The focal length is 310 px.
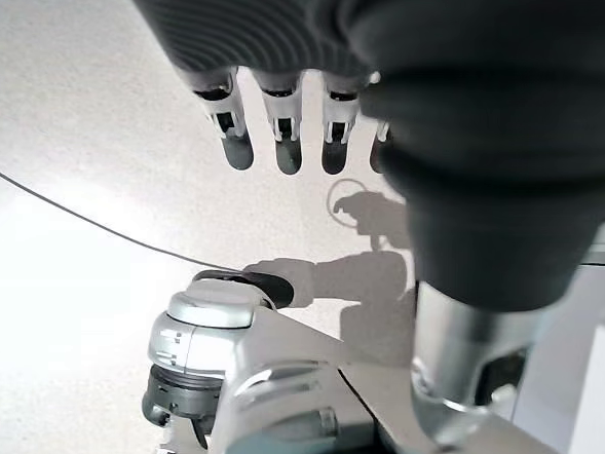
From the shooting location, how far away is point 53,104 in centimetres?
56.3

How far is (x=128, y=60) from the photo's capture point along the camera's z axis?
606 mm

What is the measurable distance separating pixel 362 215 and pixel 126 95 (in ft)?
1.63

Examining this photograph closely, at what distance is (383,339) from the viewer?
654 millimetres

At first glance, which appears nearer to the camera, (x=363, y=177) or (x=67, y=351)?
(x=67, y=351)

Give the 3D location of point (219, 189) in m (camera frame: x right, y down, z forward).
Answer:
(-0.160, -0.072, 0.620)

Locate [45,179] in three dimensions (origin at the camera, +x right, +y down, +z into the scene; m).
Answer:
(-0.426, -0.077, 0.543)

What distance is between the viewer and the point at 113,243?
0.55 metres

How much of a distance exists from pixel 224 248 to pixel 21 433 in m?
0.42

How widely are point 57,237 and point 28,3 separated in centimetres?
40.3

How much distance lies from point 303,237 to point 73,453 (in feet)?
1.73

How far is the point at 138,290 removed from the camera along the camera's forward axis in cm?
54.9

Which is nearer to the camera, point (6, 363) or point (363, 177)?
point (6, 363)

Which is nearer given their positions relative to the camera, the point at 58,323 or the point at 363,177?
the point at 58,323

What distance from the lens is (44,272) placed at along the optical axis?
0.52 m

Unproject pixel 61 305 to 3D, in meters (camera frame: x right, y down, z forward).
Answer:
(-0.396, 0.130, 0.517)

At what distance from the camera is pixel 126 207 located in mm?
569

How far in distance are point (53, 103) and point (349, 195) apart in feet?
1.82

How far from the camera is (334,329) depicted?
0.64 m

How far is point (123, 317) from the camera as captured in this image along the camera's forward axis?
0.54 meters

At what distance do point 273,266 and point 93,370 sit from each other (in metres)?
0.35
